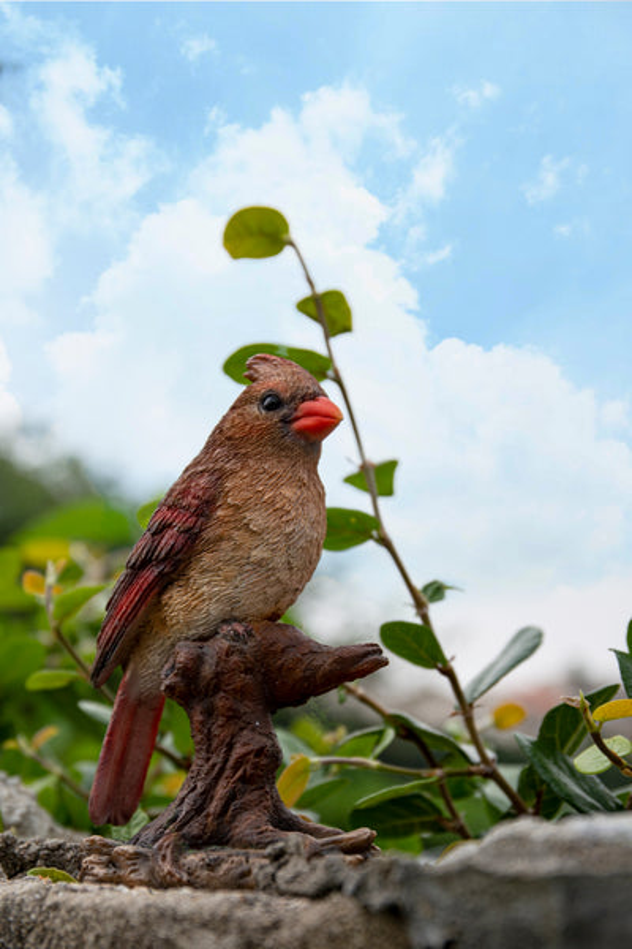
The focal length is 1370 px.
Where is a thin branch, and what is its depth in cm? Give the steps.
Position in the image: (411, 586)
Opposite edges: (293, 244), (515, 809)
Size in pixels = √((515 − 293)² + (809 − 244)²) = 607 px
Physical size ≈ 19.8 cm
Depth = focal length × physical size ÷ size in pixels = 1370 × 19.8 ÷ 607 = 44.7 cm
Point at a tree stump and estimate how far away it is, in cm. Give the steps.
Position in the image: (234, 755)
Opposite edges: (165, 884), (300, 635)
Size in pixels = √((300 − 165)² + (884 − 635)²) = 283 px
Physical size ≈ 7.9 cm
Depth = focal length × physical size ÷ size in pixels = 1370 × 7.9 ÷ 283 = 38.2 cm
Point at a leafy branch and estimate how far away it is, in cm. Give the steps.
Position in the image: (357, 525)
Opposite edges: (258, 207), (519, 810)
Size in pixels = √((519 − 258)² + (810 − 207)²) = 657 px
Physical size ≈ 20.8 cm
Depth = focal length × physical size ÷ size in pixels = 1370 × 20.8 ÷ 657 = 43.4 cm
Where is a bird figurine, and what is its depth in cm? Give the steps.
Position in the image: (212, 557)
Opposite edges: (92, 820), (310, 377)
Size in pixels = √((310 − 92)² + (820 − 377)²) = 494 px
Physical size ≈ 14.7 cm
Depth = focal length × physical size ÷ size in pixels = 1370 × 14.7 ÷ 494 = 40.8 cm
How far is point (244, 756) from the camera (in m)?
0.377
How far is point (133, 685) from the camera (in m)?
0.417
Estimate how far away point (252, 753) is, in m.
0.377
